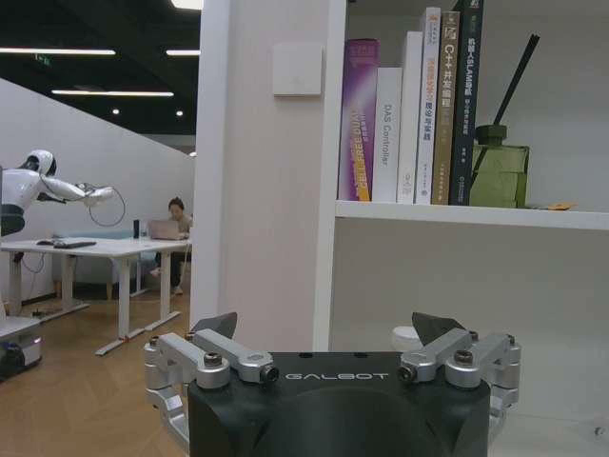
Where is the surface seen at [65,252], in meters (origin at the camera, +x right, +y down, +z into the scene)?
(-1.666, 0.139, 2.622)

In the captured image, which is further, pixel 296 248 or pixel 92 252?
pixel 92 252

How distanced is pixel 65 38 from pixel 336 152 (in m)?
6.45

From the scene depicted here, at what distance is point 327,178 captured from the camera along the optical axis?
16.26 inches

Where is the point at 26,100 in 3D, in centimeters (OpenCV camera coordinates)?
(-258.7, -124.0, 350.0)

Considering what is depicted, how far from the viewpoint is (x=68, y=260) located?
10.933 feet

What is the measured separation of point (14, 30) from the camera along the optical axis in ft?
17.30

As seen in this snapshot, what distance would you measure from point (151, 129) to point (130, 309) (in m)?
3.25

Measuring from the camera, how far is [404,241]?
639mm

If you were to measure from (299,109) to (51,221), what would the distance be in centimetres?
387.7

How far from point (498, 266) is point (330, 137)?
1.317ft

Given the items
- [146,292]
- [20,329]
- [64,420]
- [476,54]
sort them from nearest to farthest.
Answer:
[476,54]
[64,420]
[20,329]
[146,292]

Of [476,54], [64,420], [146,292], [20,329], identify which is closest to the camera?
[476,54]

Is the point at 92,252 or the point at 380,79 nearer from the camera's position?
the point at 380,79

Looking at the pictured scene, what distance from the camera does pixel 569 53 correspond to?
0.60 metres

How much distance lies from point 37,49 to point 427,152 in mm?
6701

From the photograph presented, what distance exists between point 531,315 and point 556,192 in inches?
8.22

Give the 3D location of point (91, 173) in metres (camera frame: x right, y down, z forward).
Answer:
(-2.414, -0.678, 4.280)

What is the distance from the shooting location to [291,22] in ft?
2.15

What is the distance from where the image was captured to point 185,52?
5.26 m

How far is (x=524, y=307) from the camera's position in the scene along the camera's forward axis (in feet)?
2.05

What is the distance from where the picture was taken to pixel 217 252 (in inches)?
26.27

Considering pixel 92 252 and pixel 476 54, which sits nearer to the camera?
pixel 476 54
